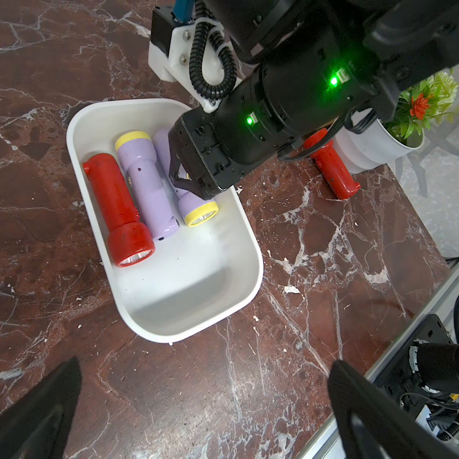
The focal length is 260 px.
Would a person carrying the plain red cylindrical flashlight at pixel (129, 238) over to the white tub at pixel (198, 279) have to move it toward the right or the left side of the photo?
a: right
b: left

a

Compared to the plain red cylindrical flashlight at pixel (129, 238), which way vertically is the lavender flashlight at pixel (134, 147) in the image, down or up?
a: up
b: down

a

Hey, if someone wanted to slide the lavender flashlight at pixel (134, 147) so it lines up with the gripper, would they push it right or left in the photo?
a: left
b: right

b

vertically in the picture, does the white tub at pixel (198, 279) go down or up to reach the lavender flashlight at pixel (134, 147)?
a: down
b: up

b

